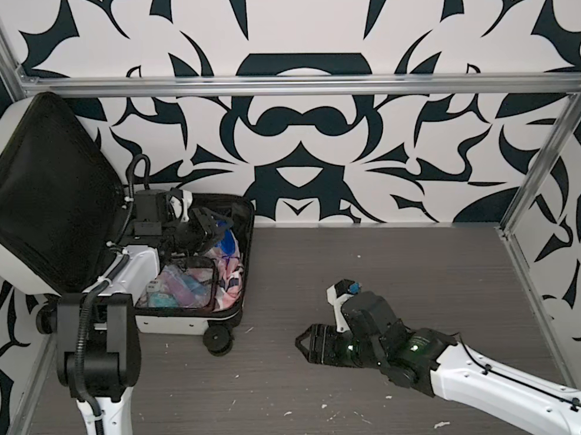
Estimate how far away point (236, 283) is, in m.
1.00
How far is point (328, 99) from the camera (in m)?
1.01
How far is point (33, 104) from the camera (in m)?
0.89
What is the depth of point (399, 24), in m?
0.89
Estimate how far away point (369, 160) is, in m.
1.14
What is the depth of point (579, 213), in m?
1.02
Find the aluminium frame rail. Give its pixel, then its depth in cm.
(555, 83), 96.6 cm
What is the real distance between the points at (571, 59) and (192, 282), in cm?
95.0
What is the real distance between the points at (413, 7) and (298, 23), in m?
0.22
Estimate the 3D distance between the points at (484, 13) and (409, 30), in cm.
14.3
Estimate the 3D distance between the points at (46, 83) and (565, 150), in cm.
119.0
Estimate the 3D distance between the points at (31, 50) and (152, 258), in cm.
54.7
